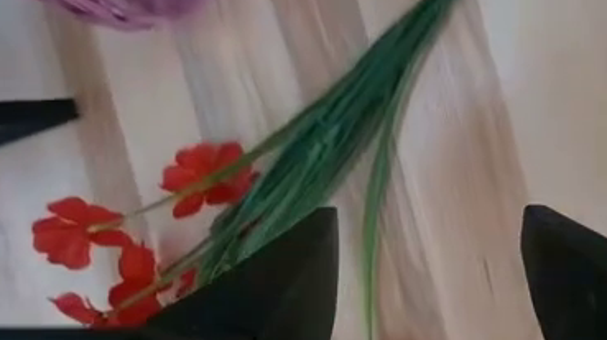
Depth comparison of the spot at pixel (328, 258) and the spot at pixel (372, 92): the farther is the spot at pixel (372, 92).
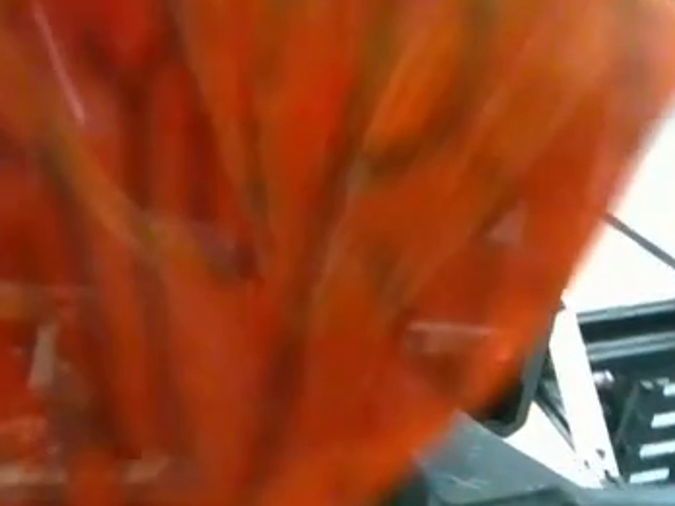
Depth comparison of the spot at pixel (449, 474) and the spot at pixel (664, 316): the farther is the spot at pixel (664, 316).
